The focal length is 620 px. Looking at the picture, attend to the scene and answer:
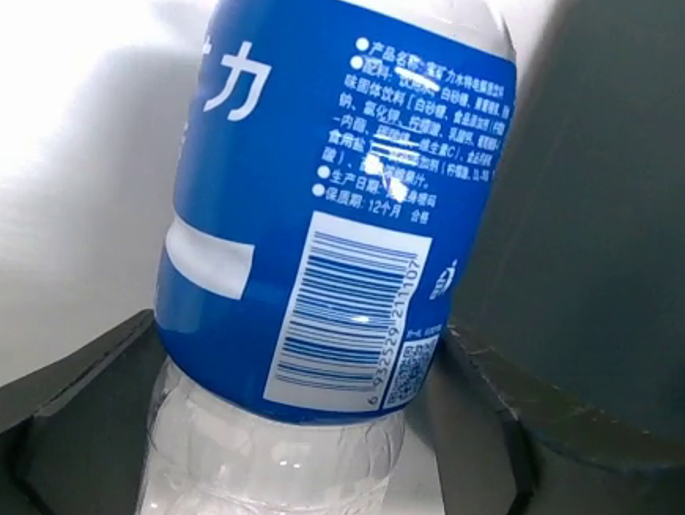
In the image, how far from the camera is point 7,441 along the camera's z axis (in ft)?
0.22

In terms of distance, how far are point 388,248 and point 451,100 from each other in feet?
0.08

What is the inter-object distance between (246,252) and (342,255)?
1.5 centimetres

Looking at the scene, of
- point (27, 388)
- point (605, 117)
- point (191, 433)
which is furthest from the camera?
point (605, 117)

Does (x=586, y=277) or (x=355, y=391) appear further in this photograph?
(x=586, y=277)

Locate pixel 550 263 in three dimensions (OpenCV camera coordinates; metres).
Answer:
(0.075, 0.002, 0.226)

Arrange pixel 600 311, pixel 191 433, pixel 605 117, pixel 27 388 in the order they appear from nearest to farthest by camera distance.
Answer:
pixel 27 388 < pixel 191 433 < pixel 600 311 < pixel 605 117

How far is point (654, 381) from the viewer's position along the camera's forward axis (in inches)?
7.09

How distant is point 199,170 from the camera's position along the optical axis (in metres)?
0.10

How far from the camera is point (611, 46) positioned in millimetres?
235

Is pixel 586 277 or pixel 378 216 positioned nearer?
pixel 378 216

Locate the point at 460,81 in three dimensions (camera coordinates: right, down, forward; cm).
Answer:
(1.8, -2.7, 9.6)

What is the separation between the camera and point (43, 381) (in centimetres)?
9.2

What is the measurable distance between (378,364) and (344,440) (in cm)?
1.8

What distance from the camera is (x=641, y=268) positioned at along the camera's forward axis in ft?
0.64

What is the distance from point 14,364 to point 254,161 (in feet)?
0.46

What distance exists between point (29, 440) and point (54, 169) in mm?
132

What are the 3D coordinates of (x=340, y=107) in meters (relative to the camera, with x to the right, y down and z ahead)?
(0.000, -0.022, 0.092)

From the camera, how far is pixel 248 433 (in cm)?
11.0

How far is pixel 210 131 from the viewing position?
101 millimetres

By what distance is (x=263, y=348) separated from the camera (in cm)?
10.2

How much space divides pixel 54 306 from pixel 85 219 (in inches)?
1.17
